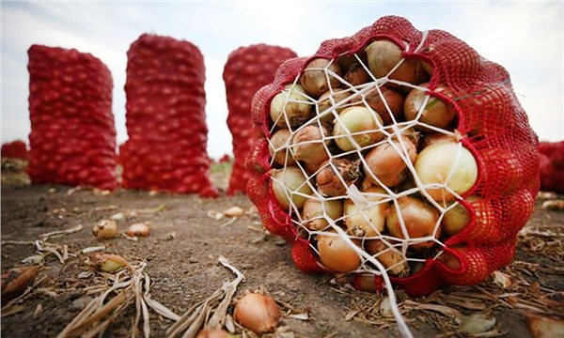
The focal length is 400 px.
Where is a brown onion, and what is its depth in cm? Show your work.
Position in the image: (446, 169)
Opposite edges: (415, 160), (477, 179)
Span in the image = √((477 − 415)² + (179 − 160)²) = 65 px
Physical span ≈ 7.8 cm
Distance = focal length × physical span ÷ span in the image = 400 × 7.8 ÷ 65 = 48.0 cm
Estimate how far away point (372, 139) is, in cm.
52.8
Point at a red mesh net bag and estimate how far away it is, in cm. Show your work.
Position in the image: (396, 160)
Opposite edges: (255, 120), (534, 199)
Span in the image = √((534 − 255)² + (199 − 120)²) = 290 px
Physical span ≈ 38.1 cm
Distance = focal length × physical span ÷ span in the image = 400 × 38.1 ÷ 290 = 52.6 cm
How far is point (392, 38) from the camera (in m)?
0.532
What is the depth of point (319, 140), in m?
0.552
